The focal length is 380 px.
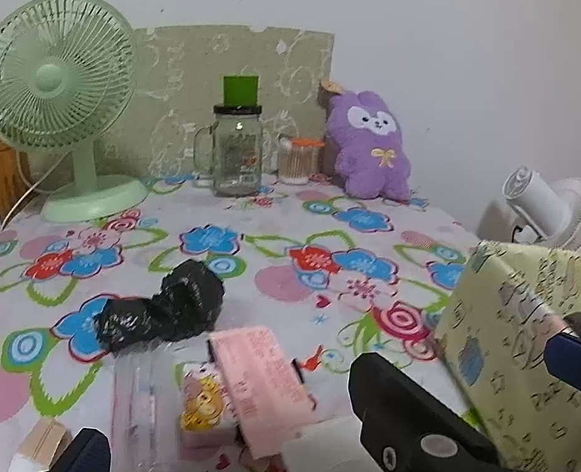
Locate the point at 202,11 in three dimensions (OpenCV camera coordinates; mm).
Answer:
(-138, -400, 571)

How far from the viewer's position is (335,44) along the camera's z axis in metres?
0.650

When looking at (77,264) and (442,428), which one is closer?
(442,428)

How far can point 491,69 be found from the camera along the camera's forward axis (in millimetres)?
729

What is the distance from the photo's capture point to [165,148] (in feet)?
2.150

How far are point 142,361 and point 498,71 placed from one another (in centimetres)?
90.3

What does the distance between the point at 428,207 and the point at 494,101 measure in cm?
39.2

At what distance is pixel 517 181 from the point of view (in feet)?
2.390

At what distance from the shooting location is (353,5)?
0.623 meters

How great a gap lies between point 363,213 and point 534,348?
390 mm

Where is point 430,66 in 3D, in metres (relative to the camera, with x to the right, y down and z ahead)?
(0.287, -0.365, 0.703)

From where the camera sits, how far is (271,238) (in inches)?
17.62

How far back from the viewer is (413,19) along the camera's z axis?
65.5 centimetres

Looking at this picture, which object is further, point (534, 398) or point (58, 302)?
point (58, 302)

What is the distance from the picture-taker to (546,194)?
687 millimetres

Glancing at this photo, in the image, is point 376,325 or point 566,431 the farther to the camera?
point 376,325

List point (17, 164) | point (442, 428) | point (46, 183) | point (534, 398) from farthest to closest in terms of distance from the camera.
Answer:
1. point (46, 183)
2. point (17, 164)
3. point (534, 398)
4. point (442, 428)

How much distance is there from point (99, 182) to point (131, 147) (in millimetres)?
100

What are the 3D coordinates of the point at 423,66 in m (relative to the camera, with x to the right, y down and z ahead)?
(0.270, -0.359, 0.700)

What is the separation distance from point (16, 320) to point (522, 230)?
0.895 meters

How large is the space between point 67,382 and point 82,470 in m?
0.183

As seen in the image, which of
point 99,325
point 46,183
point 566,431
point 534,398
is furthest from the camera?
point 46,183

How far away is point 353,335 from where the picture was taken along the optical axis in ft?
0.971
